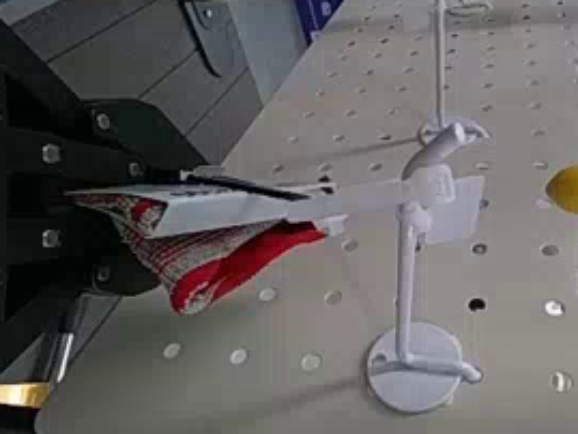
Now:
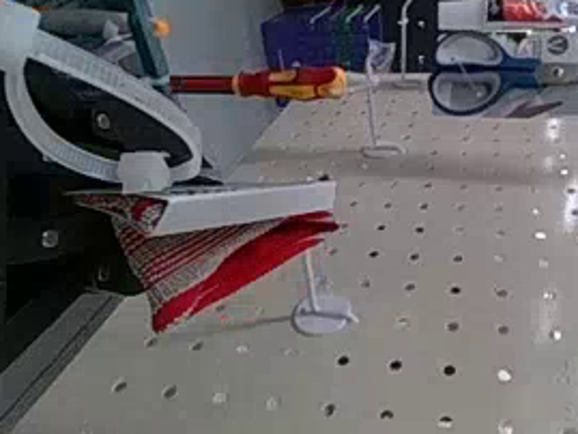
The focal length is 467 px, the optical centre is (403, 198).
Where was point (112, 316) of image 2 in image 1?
[234, 153]
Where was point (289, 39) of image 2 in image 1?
out of view
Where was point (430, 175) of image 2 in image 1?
[528, 21]
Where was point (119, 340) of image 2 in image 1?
[247, 169]
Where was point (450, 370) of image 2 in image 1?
out of view
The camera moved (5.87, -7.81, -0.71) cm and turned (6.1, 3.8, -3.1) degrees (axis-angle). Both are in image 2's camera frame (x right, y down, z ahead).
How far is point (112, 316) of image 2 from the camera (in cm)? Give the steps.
In image 1: (234, 153)
Lens distortion: small
With the camera's turn undone = (234, 153) rotated by (-6.1, -3.8, 3.1) degrees = (201, 192)
Shift in y = 192 − 316 = -124 px
Pixels from centre = 192 − 198 = -6 px
Depth = (focal length × move down − pixels from centre × move ahead) ÷ shift = (467 × (-7.81) − (-6) × (-0.71)) ÷ (-124) = (-3647.27 − 4.26) ÷ (-124) = -3651.53 ÷ (-124) = 29.4 cm
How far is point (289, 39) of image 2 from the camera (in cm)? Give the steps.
In image 1: out of view, so can't triangulate
Depth by eye ≈ 263.8 cm
